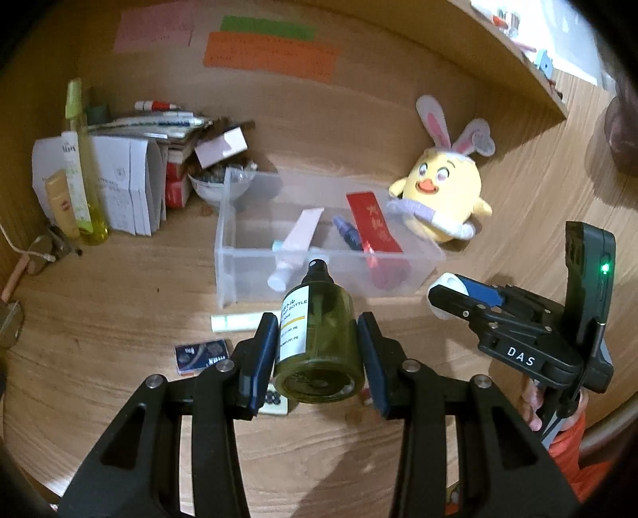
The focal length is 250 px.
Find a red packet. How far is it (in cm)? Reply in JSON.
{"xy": [388, 272], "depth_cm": 26.6}
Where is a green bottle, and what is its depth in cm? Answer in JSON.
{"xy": [318, 365], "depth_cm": 8.3}
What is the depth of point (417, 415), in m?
0.051
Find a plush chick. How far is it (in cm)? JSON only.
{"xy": [444, 180], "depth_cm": 36.1}
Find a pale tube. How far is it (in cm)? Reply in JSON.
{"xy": [298, 242], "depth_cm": 30.1}
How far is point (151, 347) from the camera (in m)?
0.175
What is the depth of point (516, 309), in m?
0.169
